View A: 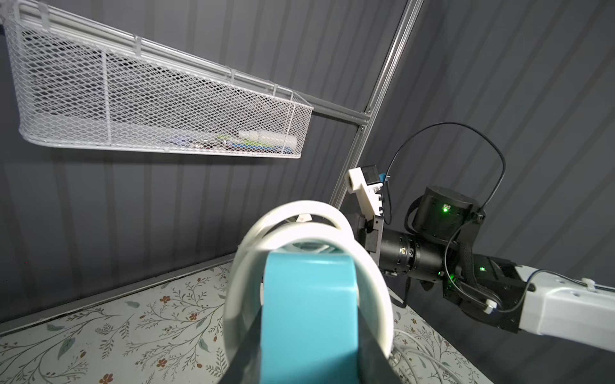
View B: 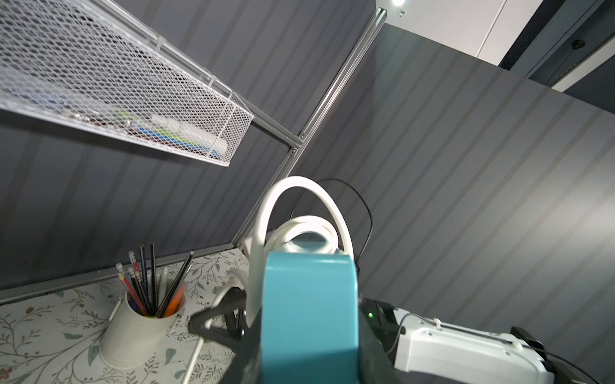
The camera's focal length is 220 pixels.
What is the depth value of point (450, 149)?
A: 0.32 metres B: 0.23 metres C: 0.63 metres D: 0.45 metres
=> C: 0.63 metres
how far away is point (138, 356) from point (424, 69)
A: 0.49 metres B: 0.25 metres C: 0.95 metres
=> C: 0.95 metres
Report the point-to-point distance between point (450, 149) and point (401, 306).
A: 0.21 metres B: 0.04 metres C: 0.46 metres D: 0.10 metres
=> C: 0.46 metres
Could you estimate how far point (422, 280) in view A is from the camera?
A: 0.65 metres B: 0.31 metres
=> B: 0.31 metres
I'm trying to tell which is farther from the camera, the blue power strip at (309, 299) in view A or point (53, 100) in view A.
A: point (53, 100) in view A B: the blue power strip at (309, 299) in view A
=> A: point (53, 100) in view A
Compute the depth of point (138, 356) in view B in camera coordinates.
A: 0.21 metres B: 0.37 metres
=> B: 0.37 metres
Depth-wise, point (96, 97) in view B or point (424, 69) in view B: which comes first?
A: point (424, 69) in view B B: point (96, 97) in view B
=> B: point (96, 97) in view B
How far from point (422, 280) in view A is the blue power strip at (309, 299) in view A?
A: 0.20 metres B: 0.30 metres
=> B: 0.30 metres
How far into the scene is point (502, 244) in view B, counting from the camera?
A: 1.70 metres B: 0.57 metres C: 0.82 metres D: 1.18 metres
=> B: 0.57 metres
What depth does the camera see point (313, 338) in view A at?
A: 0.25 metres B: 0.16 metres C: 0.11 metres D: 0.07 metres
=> D: 0.07 metres
